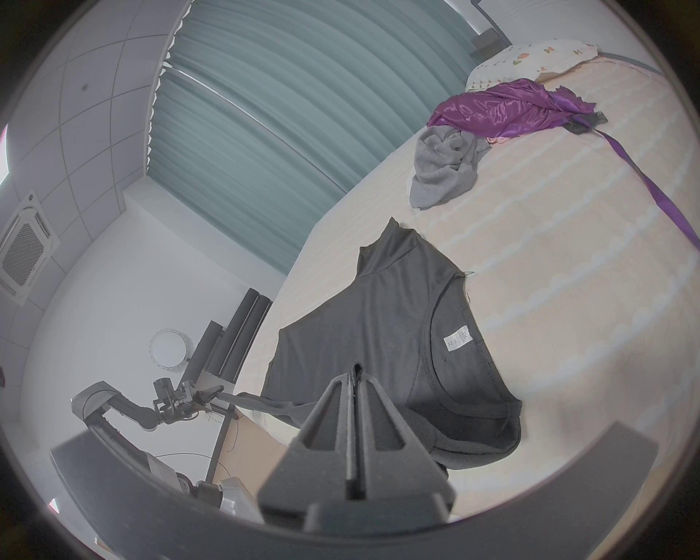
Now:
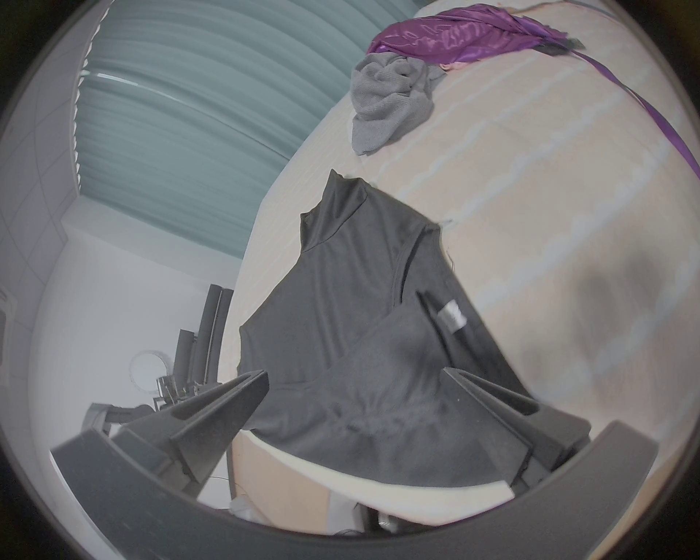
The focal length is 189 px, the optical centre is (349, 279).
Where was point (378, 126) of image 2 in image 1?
[432, 189]
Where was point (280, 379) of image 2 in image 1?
[317, 375]
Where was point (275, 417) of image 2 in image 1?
[303, 405]
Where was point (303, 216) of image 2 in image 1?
[362, 249]
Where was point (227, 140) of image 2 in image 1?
[293, 164]
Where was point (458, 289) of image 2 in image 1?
[470, 318]
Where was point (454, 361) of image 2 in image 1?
[460, 362]
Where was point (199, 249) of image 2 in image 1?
[247, 254]
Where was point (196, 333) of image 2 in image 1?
[225, 327]
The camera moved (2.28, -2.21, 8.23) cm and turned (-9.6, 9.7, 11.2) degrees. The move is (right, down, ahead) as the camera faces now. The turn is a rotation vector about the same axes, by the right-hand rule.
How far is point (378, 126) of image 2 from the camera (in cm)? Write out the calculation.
Same point in image 1: (432, 189)
Lens distortion: too large to triangulate
Estimated depth ≈ 25.1 cm
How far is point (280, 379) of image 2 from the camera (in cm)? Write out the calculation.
Same point in image 1: (317, 375)
Lens distortion: too large to triangulate
Estimated depth ≈ 28.5 cm
